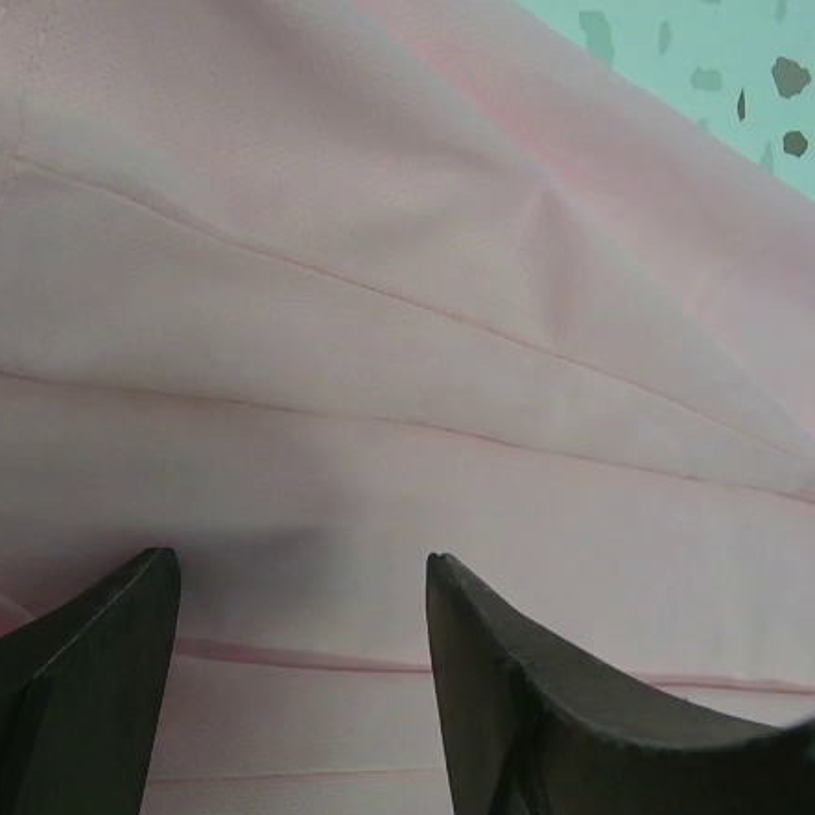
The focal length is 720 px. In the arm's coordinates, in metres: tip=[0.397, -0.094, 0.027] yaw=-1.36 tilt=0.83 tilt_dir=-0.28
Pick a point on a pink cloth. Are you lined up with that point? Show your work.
Pink cloth: pixel (310, 295)
Spot straight below the gripper: (270, 548)
Offset right in the picture ~ 0.009 m
Offset up in the picture ~ 0.056 m
Picture right, in the arm's axes = (cos(yaw), sin(yaw)) = (cos(-1.36), sin(-1.36)) = (0.209, -0.978)
Picture up, in the arm's axes = (-sin(yaw), cos(yaw)) = (0.978, 0.209)
Move = offset right * picture right + offset up * picture up = 0.009 * (0.209, -0.978) + 0.056 * (0.978, 0.209) = (0.057, 0.003) m
Goal = tip + move = (0.397, -0.094) + (0.057, 0.003) = (0.454, -0.091) m
Length of the move = sqrt(0.057**2 + 0.003**2) = 0.057 m
Lined up (within 0.02 m)? 0.057 >= 0.02, so no
